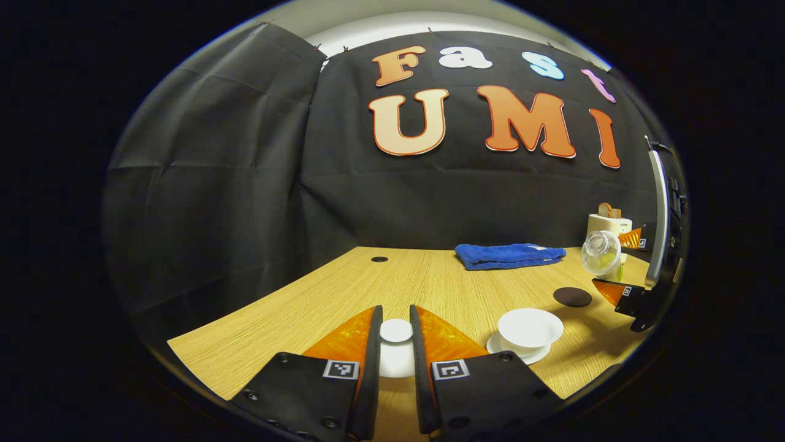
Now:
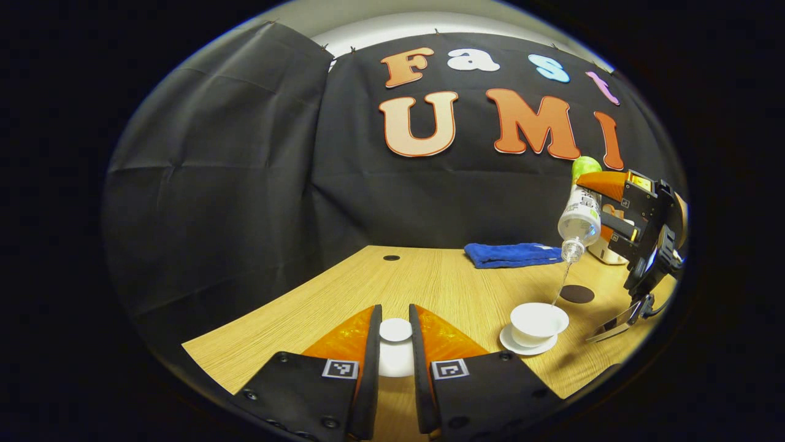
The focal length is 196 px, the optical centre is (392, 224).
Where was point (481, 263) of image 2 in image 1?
[472, 264]
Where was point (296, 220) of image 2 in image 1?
[283, 220]
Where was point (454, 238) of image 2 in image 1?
[444, 239]
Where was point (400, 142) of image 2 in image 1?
[389, 141]
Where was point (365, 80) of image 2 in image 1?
[356, 79]
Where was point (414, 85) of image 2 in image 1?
[405, 83]
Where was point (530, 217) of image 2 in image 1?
[524, 217]
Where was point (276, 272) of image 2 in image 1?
[264, 273]
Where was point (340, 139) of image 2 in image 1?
[329, 138]
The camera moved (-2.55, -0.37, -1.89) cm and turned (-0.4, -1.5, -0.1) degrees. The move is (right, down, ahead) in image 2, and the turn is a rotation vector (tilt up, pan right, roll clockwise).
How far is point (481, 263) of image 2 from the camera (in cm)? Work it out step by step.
Match in image 1: (472, 264)
Lens distortion: too large to triangulate
Depth ≈ 54.7 cm
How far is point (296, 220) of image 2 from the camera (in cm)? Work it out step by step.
Match in image 1: (283, 220)
Lens distortion: too large to triangulate
Depth ≈ 70.6 cm
